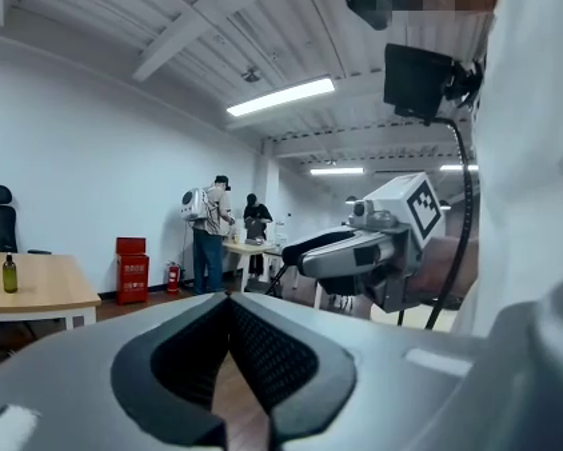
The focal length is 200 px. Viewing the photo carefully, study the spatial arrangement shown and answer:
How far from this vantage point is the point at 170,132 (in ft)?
5.505

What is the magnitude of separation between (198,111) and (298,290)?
2647mm

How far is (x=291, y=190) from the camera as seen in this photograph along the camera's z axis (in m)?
4.076

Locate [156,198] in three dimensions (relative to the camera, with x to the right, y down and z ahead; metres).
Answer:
(-1.181, -0.244, 1.669)

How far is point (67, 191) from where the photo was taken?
96.3 centimetres

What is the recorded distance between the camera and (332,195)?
14.277ft

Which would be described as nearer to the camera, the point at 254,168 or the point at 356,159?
the point at 254,168

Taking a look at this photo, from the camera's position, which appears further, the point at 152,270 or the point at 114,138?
the point at 152,270

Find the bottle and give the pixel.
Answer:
[11, 274]

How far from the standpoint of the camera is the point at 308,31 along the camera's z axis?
1318mm

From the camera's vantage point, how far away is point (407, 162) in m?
3.877

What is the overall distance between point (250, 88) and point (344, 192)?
3000 millimetres

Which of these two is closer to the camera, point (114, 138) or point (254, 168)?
point (114, 138)

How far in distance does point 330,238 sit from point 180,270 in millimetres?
2156

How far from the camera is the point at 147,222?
5.321 ft

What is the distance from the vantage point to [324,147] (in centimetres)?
325.7

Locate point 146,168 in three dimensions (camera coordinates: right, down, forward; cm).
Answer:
(-123.1, -50.8, 152.8)

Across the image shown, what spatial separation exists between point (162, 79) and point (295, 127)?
2.106m
